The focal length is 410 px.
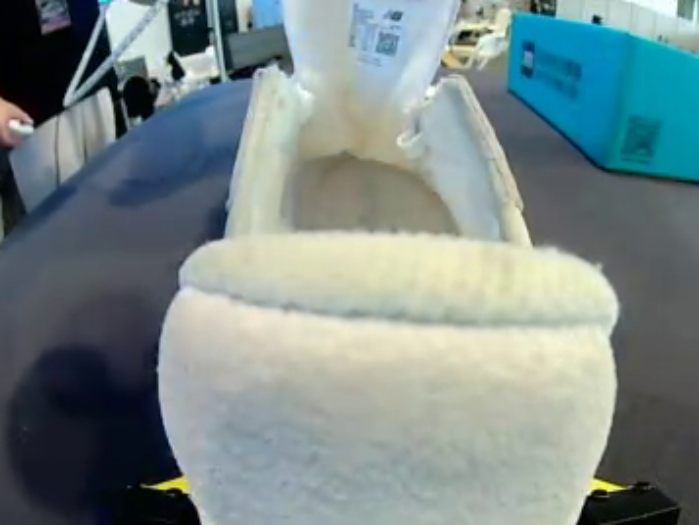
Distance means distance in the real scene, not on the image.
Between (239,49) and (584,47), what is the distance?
2.461 m

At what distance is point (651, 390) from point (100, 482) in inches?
9.63

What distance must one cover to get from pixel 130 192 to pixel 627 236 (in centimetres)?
44.2

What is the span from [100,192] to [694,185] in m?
0.643

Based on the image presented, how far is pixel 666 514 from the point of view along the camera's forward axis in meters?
0.052

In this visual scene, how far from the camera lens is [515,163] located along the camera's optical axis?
1.149ft

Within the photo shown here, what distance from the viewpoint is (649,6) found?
404.3 cm

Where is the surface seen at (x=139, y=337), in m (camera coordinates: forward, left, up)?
(0.201, 0.114, -0.037)

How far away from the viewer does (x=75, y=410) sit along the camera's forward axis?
0.531 feet

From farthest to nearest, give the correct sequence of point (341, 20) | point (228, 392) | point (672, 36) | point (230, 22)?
point (672, 36), point (230, 22), point (341, 20), point (228, 392)

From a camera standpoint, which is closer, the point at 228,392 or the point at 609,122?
the point at 228,392

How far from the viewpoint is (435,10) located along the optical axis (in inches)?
4.99

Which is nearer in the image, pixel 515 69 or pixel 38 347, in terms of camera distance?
pixel 38 347

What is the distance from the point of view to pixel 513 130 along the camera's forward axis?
17.02 inches

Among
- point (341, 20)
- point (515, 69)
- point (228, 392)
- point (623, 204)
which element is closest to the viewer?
point (228, 392)

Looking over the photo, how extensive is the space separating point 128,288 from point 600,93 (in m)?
0.432

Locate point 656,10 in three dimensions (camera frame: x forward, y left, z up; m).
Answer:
(4.002, -4.350, 4.004)

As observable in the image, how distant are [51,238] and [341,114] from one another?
0.328 metres

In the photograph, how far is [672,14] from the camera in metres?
3.883

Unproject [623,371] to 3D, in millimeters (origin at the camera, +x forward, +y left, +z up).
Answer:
(154, -126, -47)

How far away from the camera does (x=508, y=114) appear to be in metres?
0.488

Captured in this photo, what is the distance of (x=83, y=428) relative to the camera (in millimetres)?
153

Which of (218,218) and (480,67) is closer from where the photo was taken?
(218,218)
